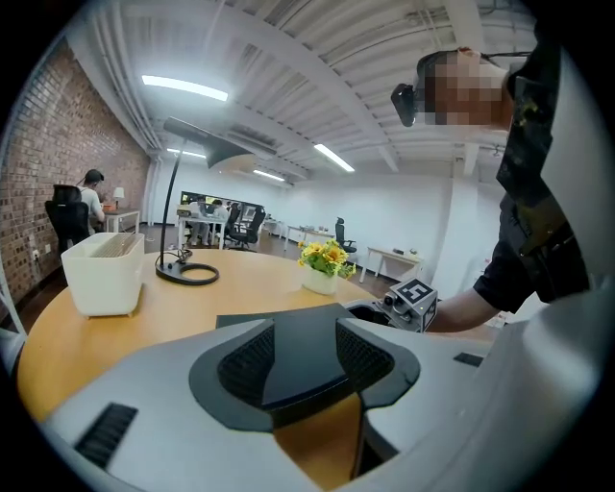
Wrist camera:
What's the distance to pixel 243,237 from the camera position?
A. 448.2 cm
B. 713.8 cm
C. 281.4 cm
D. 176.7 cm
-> C
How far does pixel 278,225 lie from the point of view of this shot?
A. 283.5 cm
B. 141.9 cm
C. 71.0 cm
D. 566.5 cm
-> D
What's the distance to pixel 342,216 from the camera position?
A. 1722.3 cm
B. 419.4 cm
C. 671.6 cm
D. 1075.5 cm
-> B
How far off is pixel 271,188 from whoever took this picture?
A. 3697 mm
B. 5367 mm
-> B
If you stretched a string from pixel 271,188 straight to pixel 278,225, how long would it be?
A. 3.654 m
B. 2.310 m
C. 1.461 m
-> C
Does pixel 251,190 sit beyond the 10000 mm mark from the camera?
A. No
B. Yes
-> A
